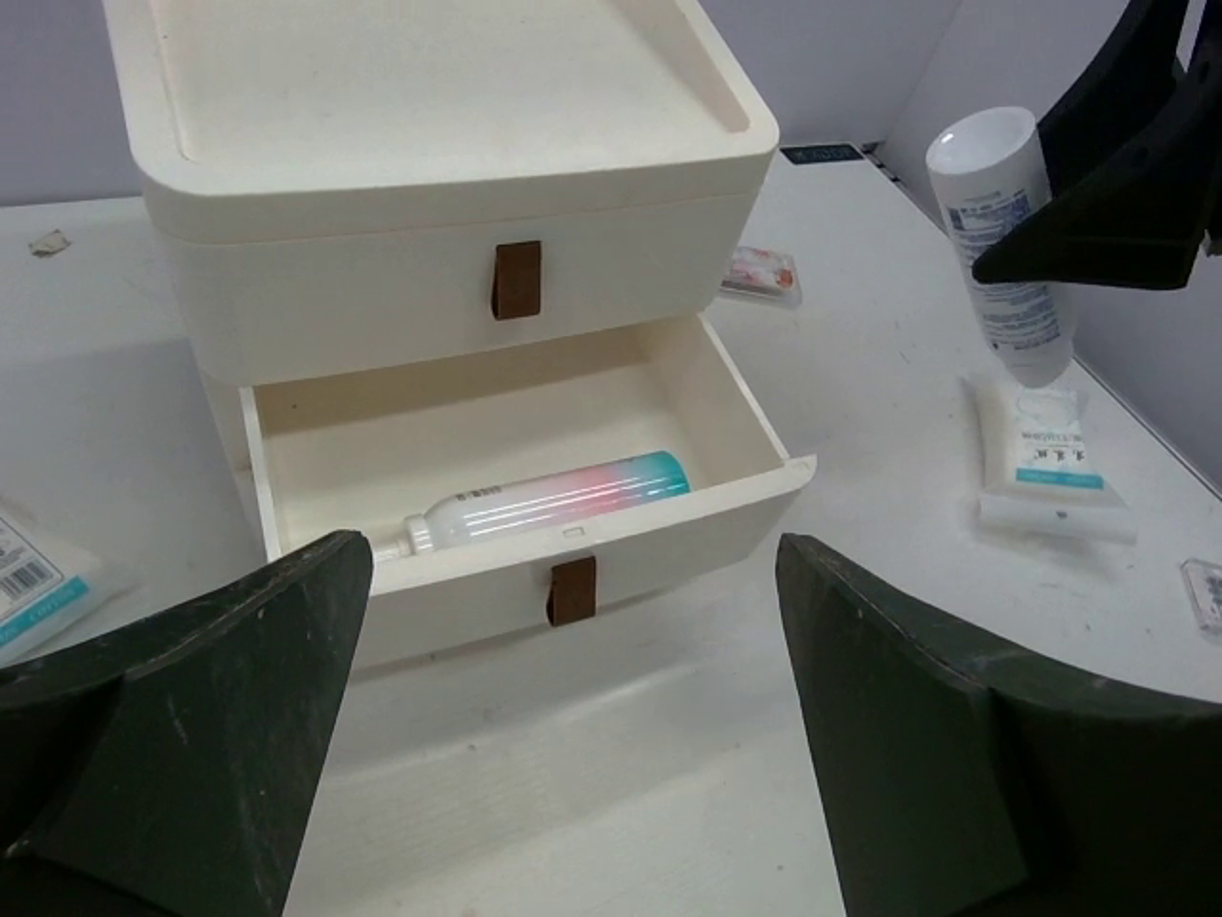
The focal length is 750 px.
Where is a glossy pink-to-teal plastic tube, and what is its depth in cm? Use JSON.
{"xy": [554, 503], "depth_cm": 35.4}
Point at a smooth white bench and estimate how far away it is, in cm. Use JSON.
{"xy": [728, 765], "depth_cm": 42.2}
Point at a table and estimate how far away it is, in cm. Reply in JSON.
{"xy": [667, 765], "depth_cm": 41.5}
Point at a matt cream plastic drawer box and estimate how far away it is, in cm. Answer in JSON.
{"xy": [440, 213], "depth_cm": 29.0}
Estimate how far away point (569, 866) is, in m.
0.375
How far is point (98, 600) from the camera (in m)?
0.391
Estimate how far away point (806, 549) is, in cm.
13.2
